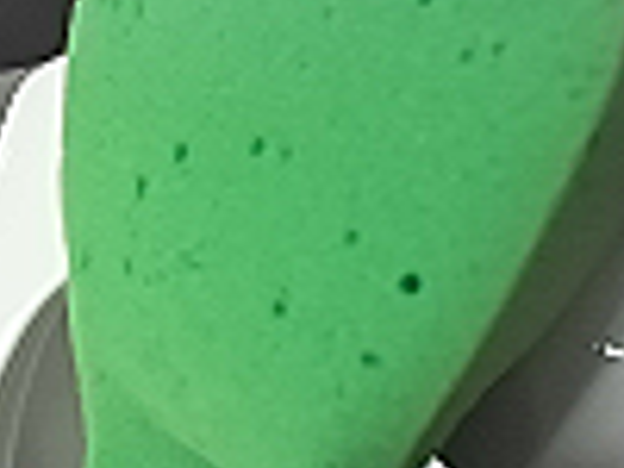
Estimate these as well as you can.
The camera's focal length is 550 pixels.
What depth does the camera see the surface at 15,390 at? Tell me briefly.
The camera is 27.1 cm from the surface at 15,390.

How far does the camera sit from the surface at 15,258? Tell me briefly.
Looks like 24.9 cm.

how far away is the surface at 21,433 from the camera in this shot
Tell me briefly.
Around 29.6 cm.

